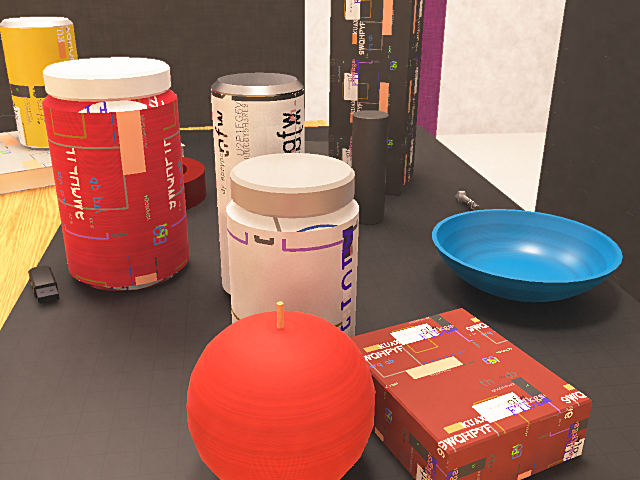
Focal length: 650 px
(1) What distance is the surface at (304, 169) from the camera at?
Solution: Roughly 0.325 m.
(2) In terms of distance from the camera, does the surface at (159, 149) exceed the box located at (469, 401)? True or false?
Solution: True
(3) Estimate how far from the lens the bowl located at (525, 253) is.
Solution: Somewhere near 0.464 m.
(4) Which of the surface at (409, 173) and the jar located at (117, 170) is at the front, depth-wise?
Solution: Closer: the jar located at (117, 170)
